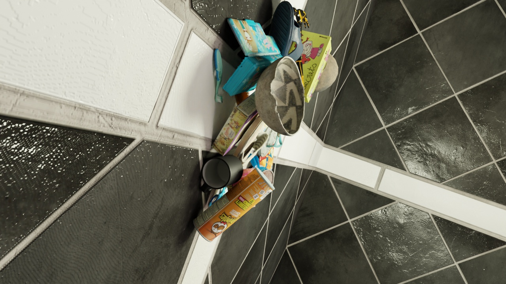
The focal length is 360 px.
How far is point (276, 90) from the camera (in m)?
0.785
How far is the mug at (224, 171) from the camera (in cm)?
91.9
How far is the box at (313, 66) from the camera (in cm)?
122.6
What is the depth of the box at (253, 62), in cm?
85.2
